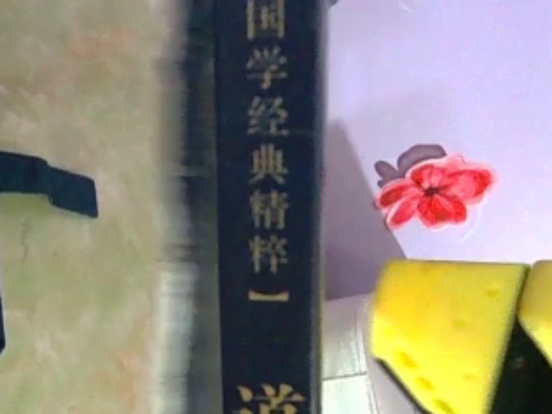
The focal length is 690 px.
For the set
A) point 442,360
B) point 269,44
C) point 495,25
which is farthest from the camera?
point 495,25

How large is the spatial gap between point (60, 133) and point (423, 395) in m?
0.289

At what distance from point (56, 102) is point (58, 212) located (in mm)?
71

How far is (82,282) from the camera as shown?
1.294 ft

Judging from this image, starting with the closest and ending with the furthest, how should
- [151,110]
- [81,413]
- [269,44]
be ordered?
[269,44], [81,413], [151,110]

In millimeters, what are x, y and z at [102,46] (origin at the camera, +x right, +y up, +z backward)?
(-119, 109, -479)

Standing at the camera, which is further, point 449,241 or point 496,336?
point 449,241

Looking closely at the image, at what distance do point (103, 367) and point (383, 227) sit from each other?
0.400 m

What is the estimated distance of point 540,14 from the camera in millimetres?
645

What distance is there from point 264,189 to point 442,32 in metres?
0.666

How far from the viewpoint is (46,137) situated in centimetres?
40.0

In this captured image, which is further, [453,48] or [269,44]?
[453,48]

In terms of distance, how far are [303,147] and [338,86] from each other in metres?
0.683

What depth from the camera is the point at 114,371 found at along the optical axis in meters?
0.396

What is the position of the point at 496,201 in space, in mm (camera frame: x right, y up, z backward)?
(216, 4, -677)

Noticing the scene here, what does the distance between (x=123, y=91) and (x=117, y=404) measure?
0.219 metres

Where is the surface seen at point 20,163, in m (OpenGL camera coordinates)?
(-0.136, 0.023, -0.364)

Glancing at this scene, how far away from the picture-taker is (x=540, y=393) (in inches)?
8.39

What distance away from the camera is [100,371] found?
385 mm

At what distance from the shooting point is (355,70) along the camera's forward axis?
71.4 cm

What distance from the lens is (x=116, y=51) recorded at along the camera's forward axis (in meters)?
0.493

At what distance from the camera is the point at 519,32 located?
65.4 cm

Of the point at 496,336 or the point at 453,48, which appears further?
the point at 453,48
